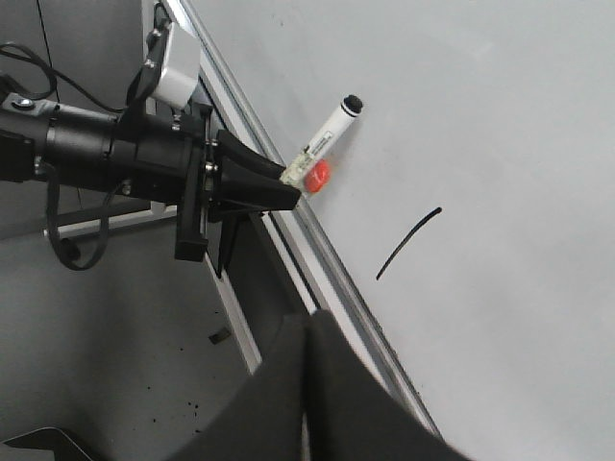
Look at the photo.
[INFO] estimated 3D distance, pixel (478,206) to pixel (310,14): 0.213 meters
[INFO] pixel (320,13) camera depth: 0.362 meters
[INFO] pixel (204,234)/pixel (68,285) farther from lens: pixel (68,285)
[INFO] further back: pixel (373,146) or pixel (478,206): pixel (373,146)
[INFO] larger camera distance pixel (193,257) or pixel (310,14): pixel (310,14)
